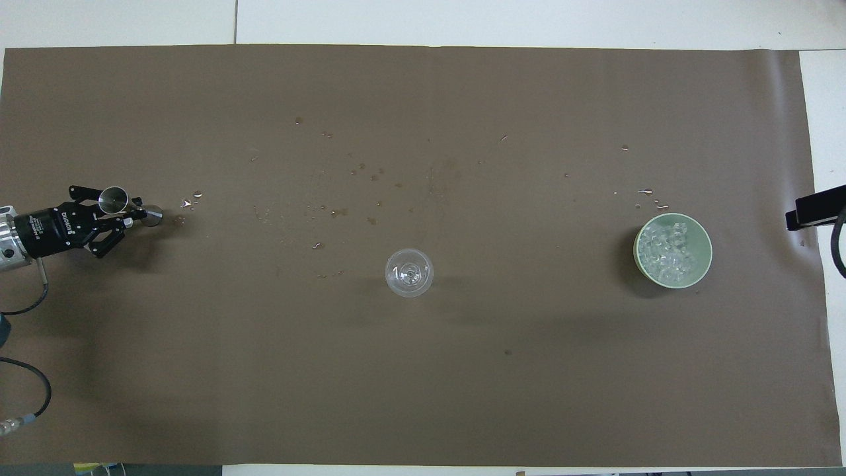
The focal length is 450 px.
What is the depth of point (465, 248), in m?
0.853
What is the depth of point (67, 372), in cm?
82.5
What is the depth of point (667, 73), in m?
0.888
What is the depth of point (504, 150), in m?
0.877
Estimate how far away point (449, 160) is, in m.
0.876
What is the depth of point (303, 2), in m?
0.915
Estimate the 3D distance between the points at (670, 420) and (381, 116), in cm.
77.6
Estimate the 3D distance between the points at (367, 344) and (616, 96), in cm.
67.7
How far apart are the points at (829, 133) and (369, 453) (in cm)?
106.7
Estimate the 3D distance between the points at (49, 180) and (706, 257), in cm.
124.1
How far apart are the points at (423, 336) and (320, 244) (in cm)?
25.8
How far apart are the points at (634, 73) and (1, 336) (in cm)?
116.3
